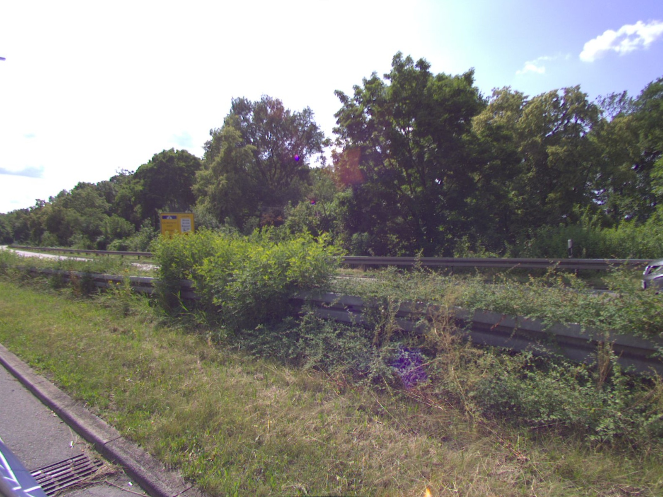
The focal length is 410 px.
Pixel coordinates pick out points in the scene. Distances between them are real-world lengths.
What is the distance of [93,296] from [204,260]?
4.79 m

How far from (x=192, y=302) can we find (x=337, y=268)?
3.14 metres

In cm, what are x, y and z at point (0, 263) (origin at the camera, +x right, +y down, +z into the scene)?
(-1323, 58, 1638)

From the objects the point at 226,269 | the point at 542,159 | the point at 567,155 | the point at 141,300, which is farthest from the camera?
the point at 542,159

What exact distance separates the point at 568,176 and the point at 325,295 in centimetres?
3106

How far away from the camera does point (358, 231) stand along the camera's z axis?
21017mm

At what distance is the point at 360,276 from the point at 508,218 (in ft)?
102

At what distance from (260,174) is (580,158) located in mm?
31464

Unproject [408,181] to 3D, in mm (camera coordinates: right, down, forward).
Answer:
(3662, -3133, 19793)

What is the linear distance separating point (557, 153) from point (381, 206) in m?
16.8

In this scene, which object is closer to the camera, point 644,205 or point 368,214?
point 368,214

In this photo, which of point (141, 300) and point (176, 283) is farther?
point (141, 300)

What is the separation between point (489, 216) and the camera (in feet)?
58.7

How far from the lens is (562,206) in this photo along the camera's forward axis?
3097cm

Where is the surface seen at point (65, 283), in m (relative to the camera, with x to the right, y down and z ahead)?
(-6.99, 0.90, 10.79)

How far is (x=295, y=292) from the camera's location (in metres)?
4.91

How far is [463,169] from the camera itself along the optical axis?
16.3 meters

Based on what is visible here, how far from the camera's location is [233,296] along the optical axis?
5462mm

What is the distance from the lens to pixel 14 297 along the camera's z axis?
36.7 feet

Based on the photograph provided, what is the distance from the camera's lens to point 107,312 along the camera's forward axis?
25.2 ft

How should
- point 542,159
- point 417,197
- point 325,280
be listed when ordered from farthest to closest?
point 542,159
point 417,197
point 325,280

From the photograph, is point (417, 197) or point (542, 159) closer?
point (417, 197)

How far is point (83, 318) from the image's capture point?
744 centimetres
